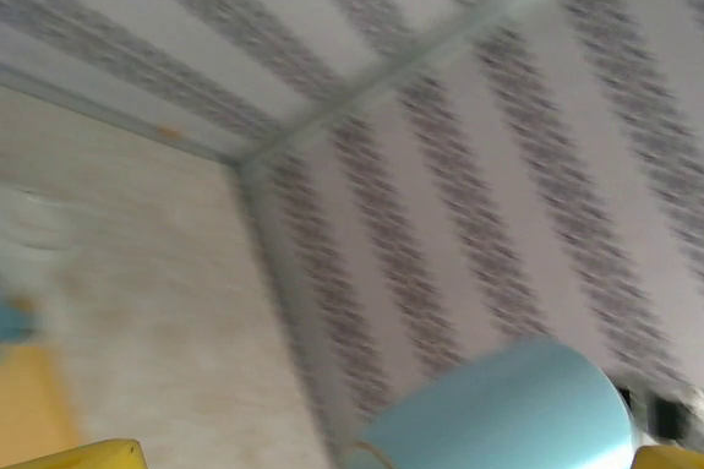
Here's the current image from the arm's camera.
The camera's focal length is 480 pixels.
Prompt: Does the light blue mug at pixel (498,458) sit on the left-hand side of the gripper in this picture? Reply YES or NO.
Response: NO

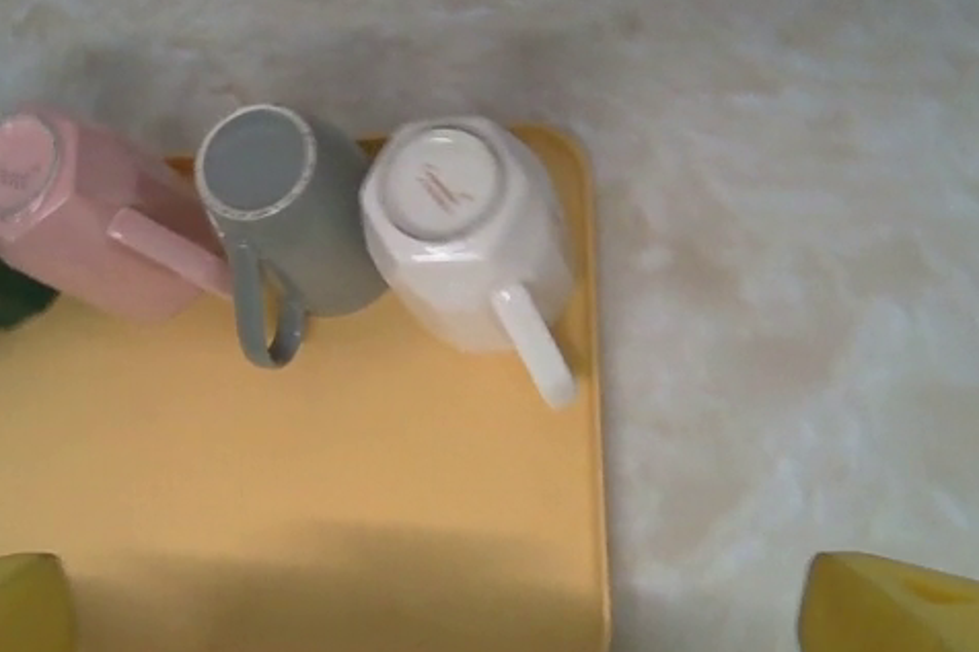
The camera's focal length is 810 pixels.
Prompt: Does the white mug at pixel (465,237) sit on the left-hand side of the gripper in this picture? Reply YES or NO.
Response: NO

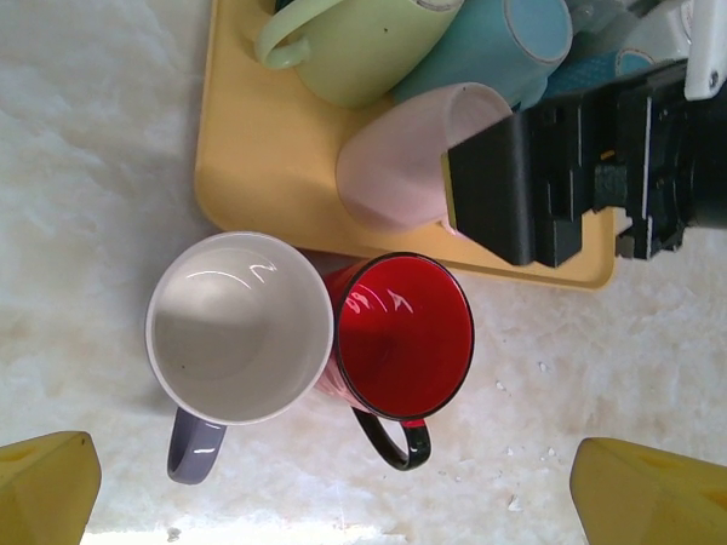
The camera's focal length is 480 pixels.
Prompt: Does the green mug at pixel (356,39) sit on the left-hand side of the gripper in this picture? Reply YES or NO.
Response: NO

